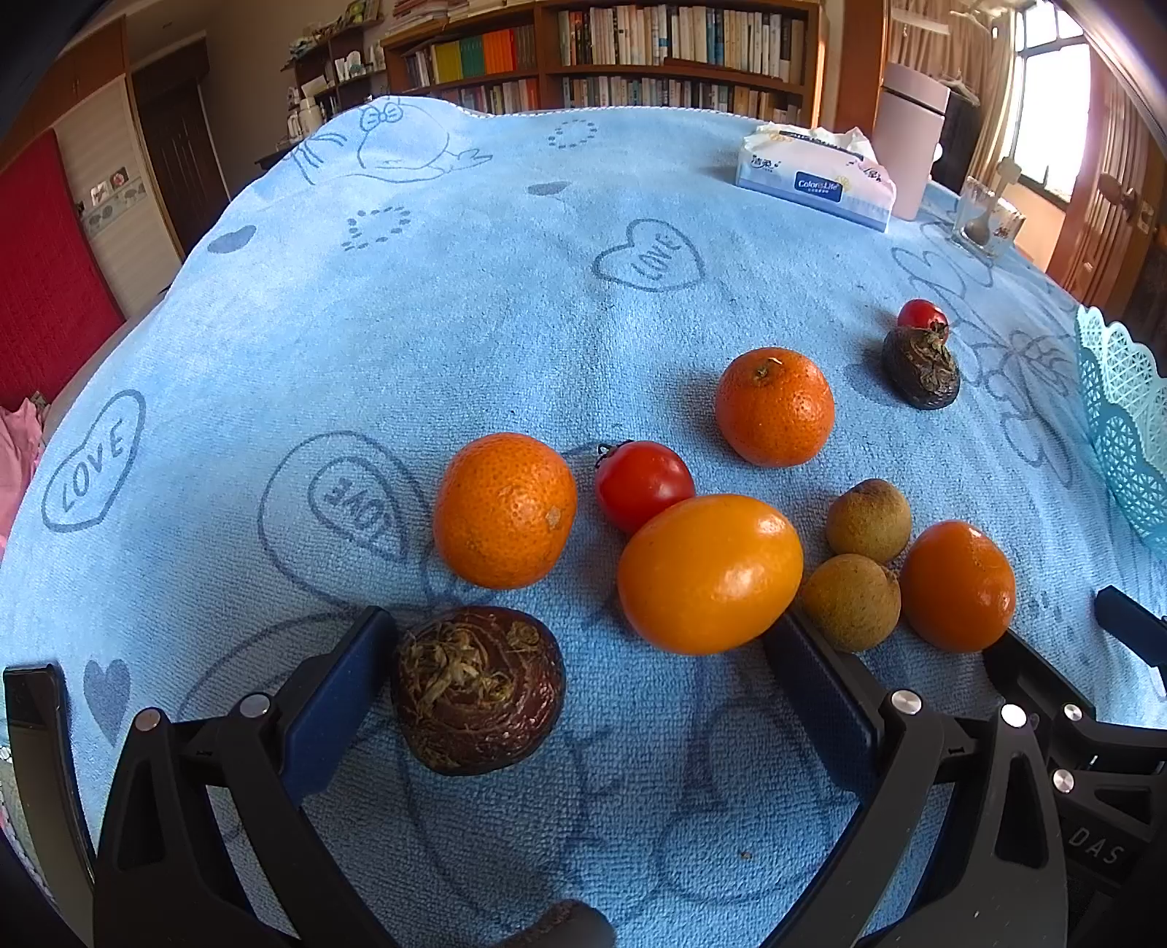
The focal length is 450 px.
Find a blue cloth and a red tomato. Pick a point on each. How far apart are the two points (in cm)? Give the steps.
Blue cloth: at (435, 278), depth ≈ 20.7 cm
Red tomato: at (642, 478), depth ≈ 11.1 cm
Offset in the image plane ≈ 13.8 cm
Depth offset = 20.7 − 11.1 = 9.6 cm
Straight-line distance = √(offset in the image plane² + depth offset²) = √(13.8² + 9.6²) = 16.8 cm
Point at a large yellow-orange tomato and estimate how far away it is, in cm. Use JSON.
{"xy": [711, 571], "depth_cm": 8.5}
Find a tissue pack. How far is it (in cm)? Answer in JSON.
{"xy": [820, 169], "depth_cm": 23.8}
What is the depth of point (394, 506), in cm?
13.1
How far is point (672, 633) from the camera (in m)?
0.088
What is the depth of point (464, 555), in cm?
9.6
